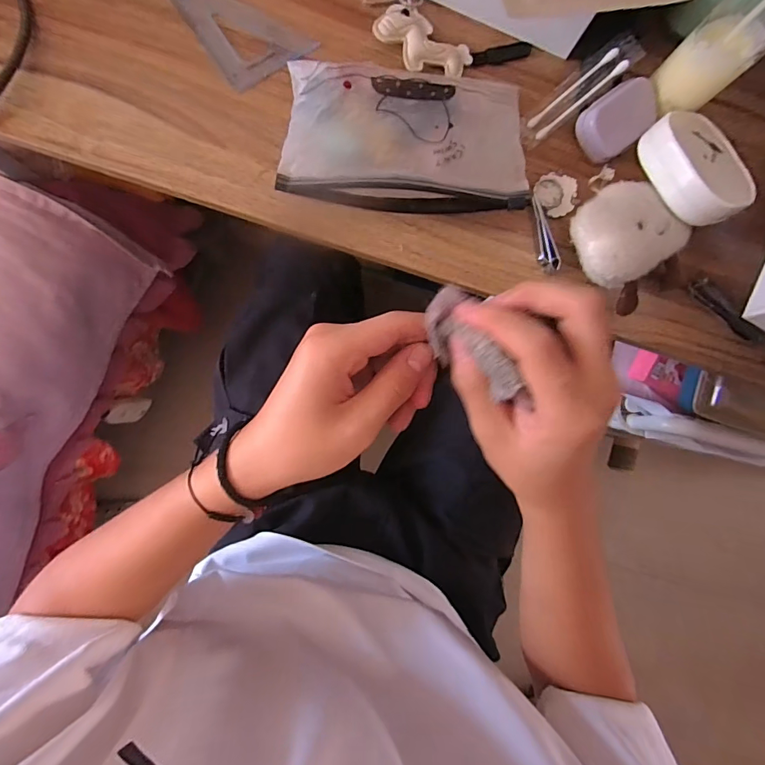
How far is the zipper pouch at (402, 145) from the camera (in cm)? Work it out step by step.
Edges: (286, 132), (525, 160)
True size: about 16.7 cm
Size in pixels = sqrt((525 - 286)^2 + (160 - 132)^2) = 241 px
Focal length: about 430 px
Depth = focal length * true size / size in pixels = 430 * 16.7 / 241 = 29.8 cm
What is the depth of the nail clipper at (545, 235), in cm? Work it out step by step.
Edges: (533, 195), (557, 271)
True size: about 5.8 cm
Size in pixels = sqrt((557 - 533)^2 + (271 - 195)^2) = 80 px
Depth = focal length * true size / size in pixels = 430 * 5.8 / 80 = 31.2 cm
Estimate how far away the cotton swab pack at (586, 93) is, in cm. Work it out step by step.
Edges: (524, 144), (635, 38)
True size: about 11.2 cm
Size in pixels = sqrt((635 - 524)^2 + (144 - 38)^2) = 153 px
Depth = focal length * true size / size in pixels = 430 * 11.2 / 153 = 31.5 cm
